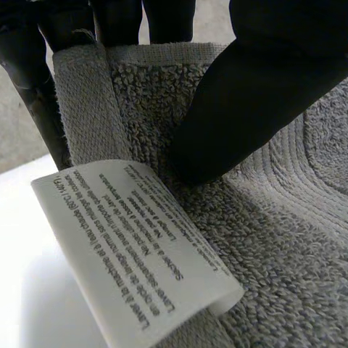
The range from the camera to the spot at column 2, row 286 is 10 inches.
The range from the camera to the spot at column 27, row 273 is 11 inches.
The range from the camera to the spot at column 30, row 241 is 12 inches.
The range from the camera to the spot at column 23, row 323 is 9 inches.
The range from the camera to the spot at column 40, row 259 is 11 inches.
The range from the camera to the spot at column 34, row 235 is 13 inches.
